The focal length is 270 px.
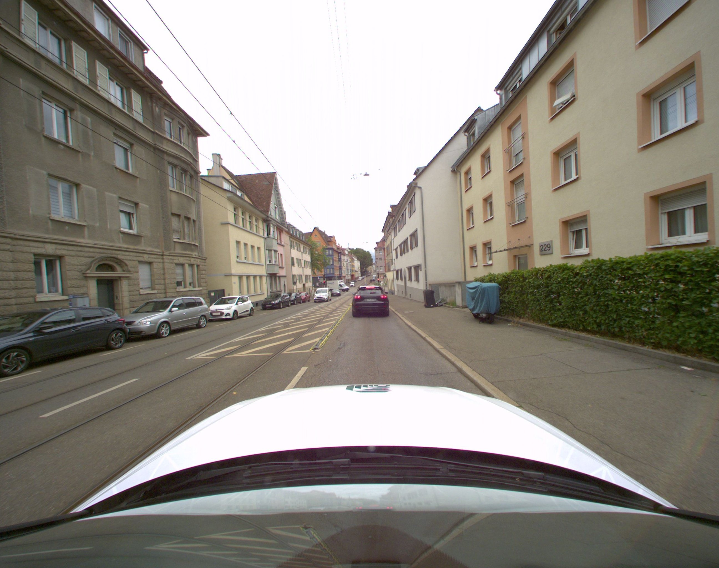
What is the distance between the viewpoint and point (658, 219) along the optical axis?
693cm

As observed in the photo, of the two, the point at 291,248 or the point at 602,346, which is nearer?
the point at 602,346

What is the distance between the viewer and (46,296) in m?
10.7

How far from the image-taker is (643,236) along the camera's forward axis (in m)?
7.10

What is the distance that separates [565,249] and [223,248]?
24.5m

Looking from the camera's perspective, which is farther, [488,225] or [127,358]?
[488,225]

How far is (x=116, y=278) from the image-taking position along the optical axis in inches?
530

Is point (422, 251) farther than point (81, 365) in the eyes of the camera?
Yes

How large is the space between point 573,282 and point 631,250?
3.16m

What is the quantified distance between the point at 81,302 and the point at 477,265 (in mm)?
20000

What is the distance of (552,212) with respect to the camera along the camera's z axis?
409 inches

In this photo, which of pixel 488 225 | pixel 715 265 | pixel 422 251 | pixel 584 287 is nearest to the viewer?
pixel 715 265

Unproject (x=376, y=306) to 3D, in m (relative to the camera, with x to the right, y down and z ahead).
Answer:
(0.58, 1.19, 13.45)

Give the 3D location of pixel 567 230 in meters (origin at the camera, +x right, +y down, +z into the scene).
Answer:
(7.50, -1.90, 9.92)

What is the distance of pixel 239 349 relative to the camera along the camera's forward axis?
7.61 m

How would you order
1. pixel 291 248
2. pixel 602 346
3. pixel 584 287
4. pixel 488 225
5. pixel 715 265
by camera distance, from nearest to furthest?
1. pixel 715 265
2. pixel 602 346
3. pixel 584 287
4. pixel 488 225
5. pixel 291 248

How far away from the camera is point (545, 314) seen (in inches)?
285

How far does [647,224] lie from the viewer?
7.01m

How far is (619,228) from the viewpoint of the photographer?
25.4ft

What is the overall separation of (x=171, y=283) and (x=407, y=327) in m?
15.4

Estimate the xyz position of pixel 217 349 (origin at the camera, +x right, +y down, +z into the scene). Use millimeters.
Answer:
(-4245, 1906, 7772)

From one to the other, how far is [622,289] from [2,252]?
57.6ft

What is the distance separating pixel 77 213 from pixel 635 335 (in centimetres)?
1943
